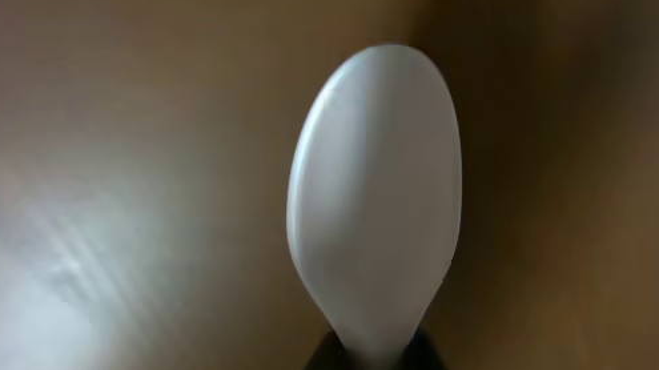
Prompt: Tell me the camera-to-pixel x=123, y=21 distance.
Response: 0.197 meters.

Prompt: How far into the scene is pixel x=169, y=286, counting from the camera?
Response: 0.212 meters.

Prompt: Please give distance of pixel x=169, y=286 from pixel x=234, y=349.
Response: 0.045 meters.

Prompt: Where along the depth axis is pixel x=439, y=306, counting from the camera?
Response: 0.233 meters.

